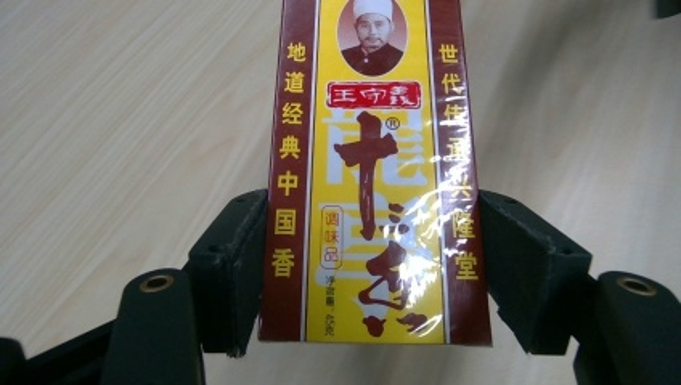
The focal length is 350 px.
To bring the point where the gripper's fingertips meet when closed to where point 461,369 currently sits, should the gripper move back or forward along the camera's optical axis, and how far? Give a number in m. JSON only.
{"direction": "forward", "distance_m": 0.027}

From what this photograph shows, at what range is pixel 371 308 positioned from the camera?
0.077 meters

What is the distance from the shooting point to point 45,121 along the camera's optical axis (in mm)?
243

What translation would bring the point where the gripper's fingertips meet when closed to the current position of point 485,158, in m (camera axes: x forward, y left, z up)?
(0.067, -0.066, 0.026)

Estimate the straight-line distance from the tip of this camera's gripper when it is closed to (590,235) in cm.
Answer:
11.2

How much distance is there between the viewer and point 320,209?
0.274ft

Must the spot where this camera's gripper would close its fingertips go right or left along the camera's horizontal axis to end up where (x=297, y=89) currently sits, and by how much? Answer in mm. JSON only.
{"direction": "left", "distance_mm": 21}

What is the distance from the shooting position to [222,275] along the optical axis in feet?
0.209

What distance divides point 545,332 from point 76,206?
24.3 cm

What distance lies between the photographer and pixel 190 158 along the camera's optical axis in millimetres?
210

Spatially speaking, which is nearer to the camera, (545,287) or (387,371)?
(545,287)

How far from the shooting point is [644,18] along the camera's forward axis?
8.05 inches

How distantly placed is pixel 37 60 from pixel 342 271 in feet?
1.096

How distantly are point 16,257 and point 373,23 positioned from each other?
234mm

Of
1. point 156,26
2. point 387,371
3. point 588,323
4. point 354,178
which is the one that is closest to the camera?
point 588,323

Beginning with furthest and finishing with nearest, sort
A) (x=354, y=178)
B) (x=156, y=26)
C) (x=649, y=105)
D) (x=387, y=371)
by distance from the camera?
(x=156, y=26)
(x=649, y=105)
(x=387, y=371)
(x=354, y=178)

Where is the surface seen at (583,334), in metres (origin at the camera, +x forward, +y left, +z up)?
(0.066, -0.046, -0.027)

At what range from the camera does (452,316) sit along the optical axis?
0.253 ft

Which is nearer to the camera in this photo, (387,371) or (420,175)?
(420,175)

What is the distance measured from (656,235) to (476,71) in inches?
4.74

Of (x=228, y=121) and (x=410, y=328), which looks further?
(x=228, y=121)

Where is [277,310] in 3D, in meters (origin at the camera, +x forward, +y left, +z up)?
(0.078, 0.014, -0.026)

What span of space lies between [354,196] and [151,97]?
0.213m

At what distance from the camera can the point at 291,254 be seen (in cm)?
8.1

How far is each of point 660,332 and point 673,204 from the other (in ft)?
0.487

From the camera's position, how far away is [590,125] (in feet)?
0.590

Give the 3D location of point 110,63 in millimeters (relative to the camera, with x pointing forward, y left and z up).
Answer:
(261, 174, 98)
